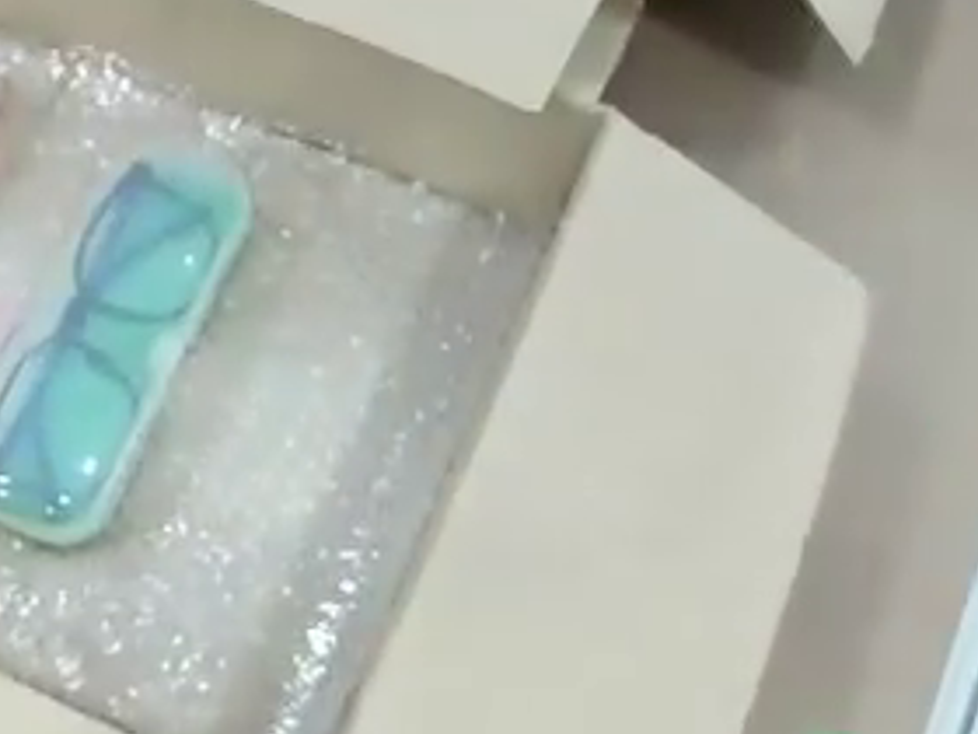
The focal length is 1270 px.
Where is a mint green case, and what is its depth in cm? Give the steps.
Position in the image: (85, 375)
Endpoints: (14, 530), (193, 158)
Span in pixels = √((193 - 14)² + (530 - 158)²) = 413 px
Actual span ≈ 15.8 cm
Depth = focal length × actual span / span in pixels = 1270 × 15.8 / 413 = 48.6 cm
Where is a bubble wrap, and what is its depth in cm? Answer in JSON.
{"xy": [218, 627], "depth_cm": 45.4}
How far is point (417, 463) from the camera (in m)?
0.48
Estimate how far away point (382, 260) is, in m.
0.50
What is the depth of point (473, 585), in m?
0.36
